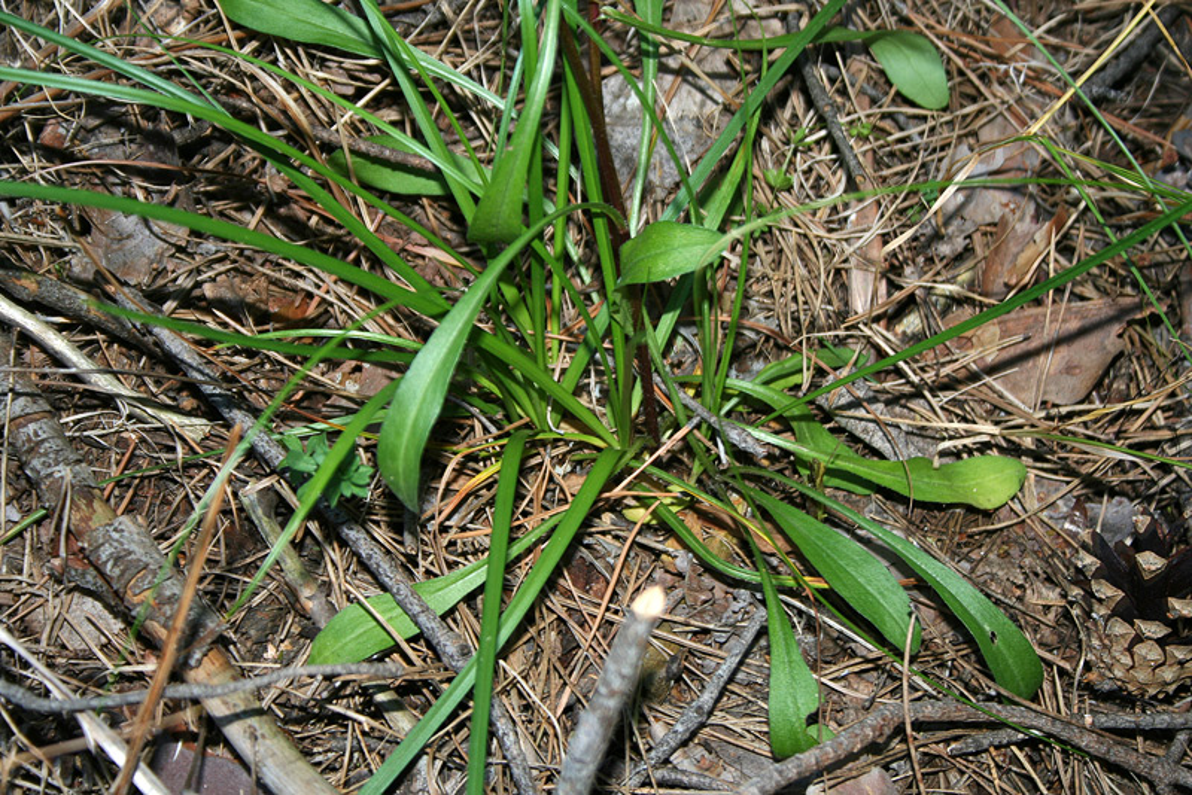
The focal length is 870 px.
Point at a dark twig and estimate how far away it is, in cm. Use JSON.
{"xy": [335, 137], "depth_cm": 28.3}
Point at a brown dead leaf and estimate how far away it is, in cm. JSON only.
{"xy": [1049, 349], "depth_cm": 30.4}
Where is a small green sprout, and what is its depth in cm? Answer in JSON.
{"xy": [315, 459], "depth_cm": 24.5}
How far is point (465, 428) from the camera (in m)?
0.282
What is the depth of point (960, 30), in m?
0.327
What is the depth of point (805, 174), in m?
0.312
